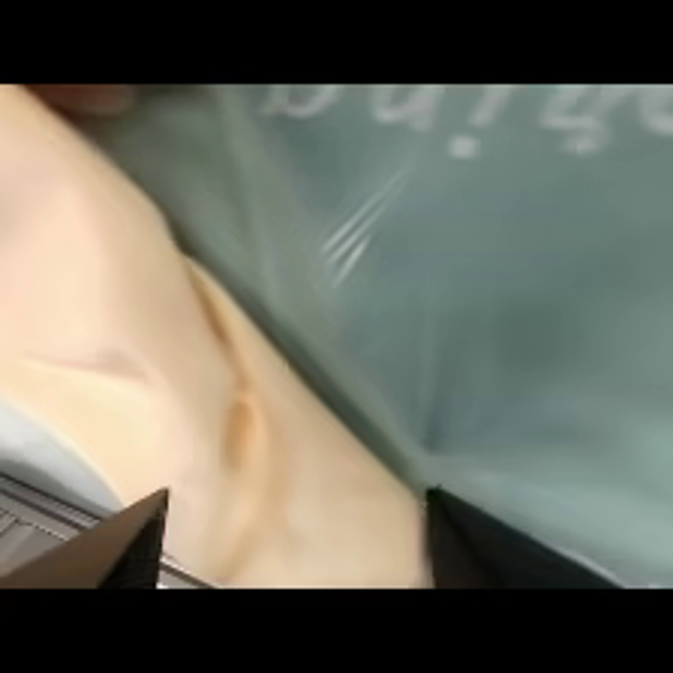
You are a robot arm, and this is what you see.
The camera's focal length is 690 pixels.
[INFO] depth at pixel (488, 160): 12.4 cm
[INFO] depth of pixel (190, 118): 15.1 cm
[INFO] depth reading for pixel (458, 545): 16.9 cm
